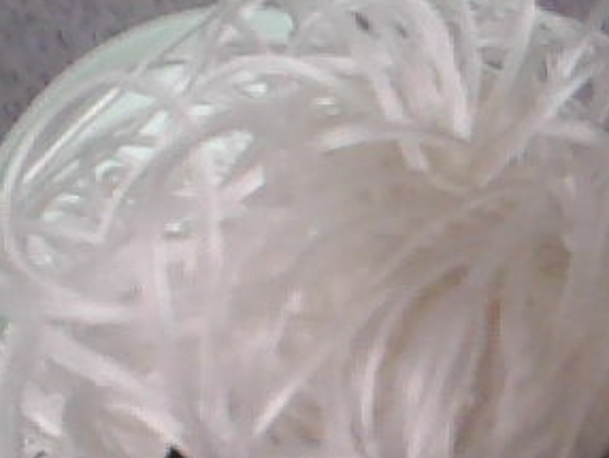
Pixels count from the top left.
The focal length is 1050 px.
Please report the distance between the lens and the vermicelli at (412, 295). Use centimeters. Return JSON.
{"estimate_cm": 10.0}
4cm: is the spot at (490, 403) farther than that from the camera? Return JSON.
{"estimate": true}
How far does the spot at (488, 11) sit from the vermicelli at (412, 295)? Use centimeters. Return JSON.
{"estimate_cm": 7.6}
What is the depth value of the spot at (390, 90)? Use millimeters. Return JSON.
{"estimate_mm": 129}
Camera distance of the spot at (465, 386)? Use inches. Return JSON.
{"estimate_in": 3.8}
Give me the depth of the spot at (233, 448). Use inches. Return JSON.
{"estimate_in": 3.8}
